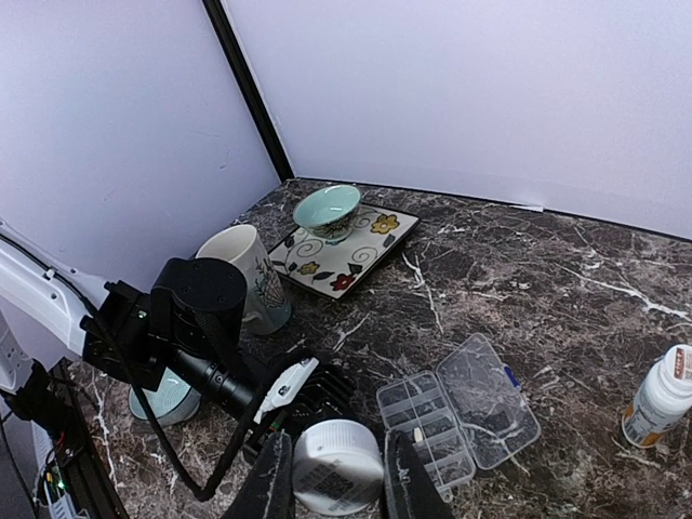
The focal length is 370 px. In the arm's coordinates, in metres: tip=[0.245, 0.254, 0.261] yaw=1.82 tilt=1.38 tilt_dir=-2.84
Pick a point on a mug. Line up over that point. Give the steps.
Mug: at (275, 305)
Where the gripper would land: (337, 448)
Error right in the image ~ -0.153 m
Error up in the image ~ 0.319 m
Image right, in the arm's axes = (cos(yaw), sin(yaw)) = (cos(1.82), sin(1.82)) = (-0.247, 0.969)
Image up, in the arm's axes = (-sin(yaw), cos(yaw)) = (-0.969, -0.247)
Move = error right * image right + error up * image up = -0.153 * (-0.247, 0.969) + 0.319 * (-0.969, -0.247) = (-0.271, -0.227) m
Goal = tip + move = (0.245, 0.254) + (-0.271, -0.227) = (-0.026, 0.027) m
Length of the move = sqrt((-0.271)**2 + (-0.227)**2) = 0.354 m
Lined up before moving (within 0.02 m)? 0.354 >= 0.02, so no
